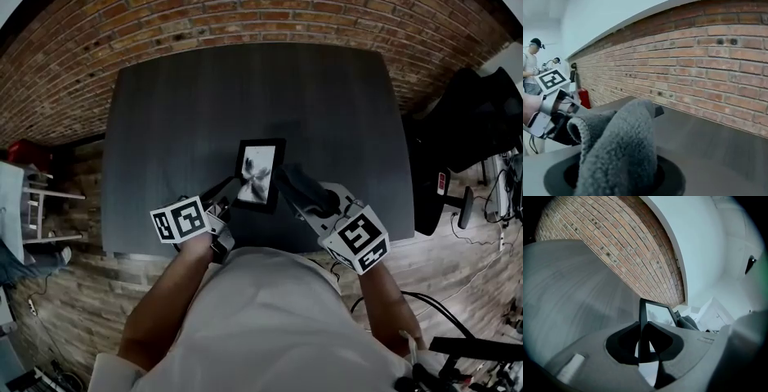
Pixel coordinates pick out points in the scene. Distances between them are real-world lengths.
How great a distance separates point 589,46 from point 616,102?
128.1cm

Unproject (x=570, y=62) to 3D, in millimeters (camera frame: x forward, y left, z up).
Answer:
(2793, 2486, 1234)

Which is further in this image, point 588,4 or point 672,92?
point 588,4

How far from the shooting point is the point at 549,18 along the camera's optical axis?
2.02m

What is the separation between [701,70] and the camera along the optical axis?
0.59 metres

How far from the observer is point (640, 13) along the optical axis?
0.60 meters

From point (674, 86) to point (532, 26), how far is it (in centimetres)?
465.3

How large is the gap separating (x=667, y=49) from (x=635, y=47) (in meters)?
0.32

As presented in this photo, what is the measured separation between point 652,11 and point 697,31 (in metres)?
0.32

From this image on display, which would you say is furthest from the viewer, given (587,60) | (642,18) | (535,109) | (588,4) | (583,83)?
(583,83)

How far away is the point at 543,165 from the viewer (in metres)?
0.25

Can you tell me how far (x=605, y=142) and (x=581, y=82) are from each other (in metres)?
2.76

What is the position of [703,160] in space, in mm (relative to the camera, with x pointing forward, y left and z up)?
(368, -233, -238)

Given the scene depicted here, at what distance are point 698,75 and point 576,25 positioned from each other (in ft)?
6.79

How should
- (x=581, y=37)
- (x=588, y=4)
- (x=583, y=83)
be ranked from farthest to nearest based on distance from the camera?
1. (x=583, y=83)
2. (x=581, y=37)
3. (x=588, y=4)

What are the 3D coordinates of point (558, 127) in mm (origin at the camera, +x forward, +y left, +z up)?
(170, 183, -69)

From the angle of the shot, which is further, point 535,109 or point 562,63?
point 562,63

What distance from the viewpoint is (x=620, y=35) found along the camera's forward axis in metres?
0.95

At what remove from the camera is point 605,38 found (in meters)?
1.13

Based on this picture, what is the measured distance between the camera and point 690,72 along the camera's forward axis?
0.64 m

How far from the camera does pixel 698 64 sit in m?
0.60

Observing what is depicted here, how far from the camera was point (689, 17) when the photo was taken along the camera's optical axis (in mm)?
526

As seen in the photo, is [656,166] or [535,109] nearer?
[656,166]
